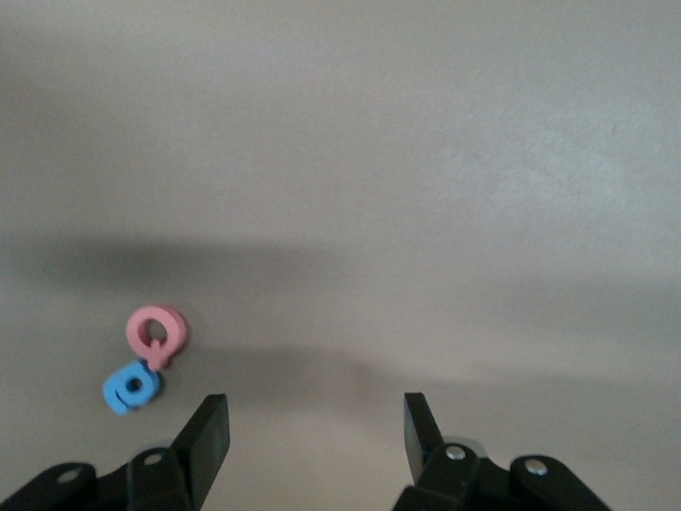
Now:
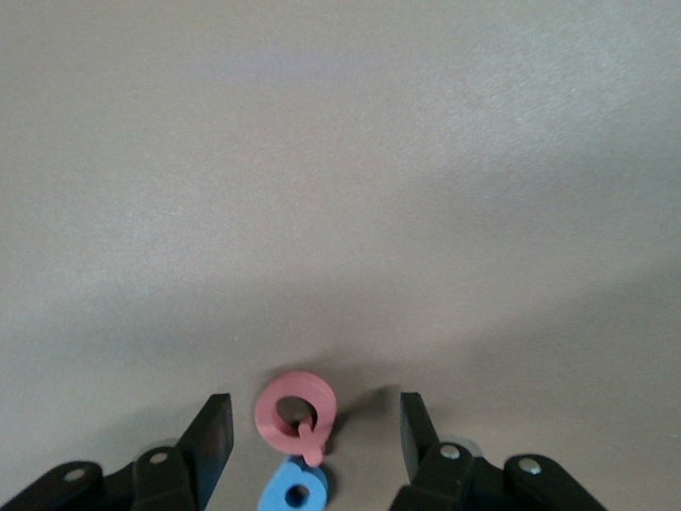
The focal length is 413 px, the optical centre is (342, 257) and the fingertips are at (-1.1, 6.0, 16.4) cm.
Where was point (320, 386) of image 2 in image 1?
[177, 321]
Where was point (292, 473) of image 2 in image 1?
[135, 368]
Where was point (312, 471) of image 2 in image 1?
[149, 372]
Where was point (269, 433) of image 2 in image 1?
[132, 337]
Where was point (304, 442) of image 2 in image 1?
[152, 352]
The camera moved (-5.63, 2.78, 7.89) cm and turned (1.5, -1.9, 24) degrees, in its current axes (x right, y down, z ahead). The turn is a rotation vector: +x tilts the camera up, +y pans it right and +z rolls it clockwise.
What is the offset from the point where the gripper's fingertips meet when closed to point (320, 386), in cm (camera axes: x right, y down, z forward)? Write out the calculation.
Same point in image 1: (177, 321)
Lens distortion: small
Without the rotation = (177, 321) rotated by (-1.5, 1.9, -24) degrees = (233, 390)
Parallax in x = 233 - 320 = -87 px
Pixels from centre = 233 - 342 = -109 px
Depth = (focal length · move right - pixels from centre · move ahead) / parallax = (413 · (-5.63) - (-109) · 7.89) / (-87) = (-2325.19 - (-860.01)) / (-87) = -1465.18 / (-87) = 16.8 cm
Right of the camera = (x - centre x) · depth / focal length = (320 - 342) · 16.8 / 413 = -0.9 cm
Down from the camera = (y - centre y) · depth / focal length = (386 - 257) · 16.8 / 413 = 5.2 cm
Offset = (right, down, depth) - fingertips = (-0.9, 5.2, 16.8) - (-1.1, 6.0, 16.4) = (0.2, -0.8, 0.4) cm
Between the fingers? maybe
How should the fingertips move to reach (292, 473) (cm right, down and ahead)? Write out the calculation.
Same point in image 1: (135, 368)
Lens distortion: small
Without the rotation = (135, 368) rotated by (-1.5, 1.9, -24) degrees = (214, 450)
Parallax in x = 214 - 292 = -78 px
Pixels from centre = 214 - 342 = -128 px
Depth = (focal length · move right - pixels from centre · move ahead) / parallax = (413 · (-5.63) - (-128) · 7.89) / (-78) = (-2325.19 - (-1009.92)) / (-78) = -1315.27 / (-78) = 16.9 cm
Right of the camera = (x - centre x) · depth / focal length = (292 - 342) · 16.9 / 413 = -2.0 cm
Down from the camera = (y - centre y) · depth / focal length = (473 - 257) · 16.9 / 413 = 8.8 cm
Offset = (right, down, depth) - fingertips = (-2.0, 8.8, 16.9) - (-1.1, 6.0, 16.4) = (-0.9, 2.8, 0.5) cm
Between the fingers? no
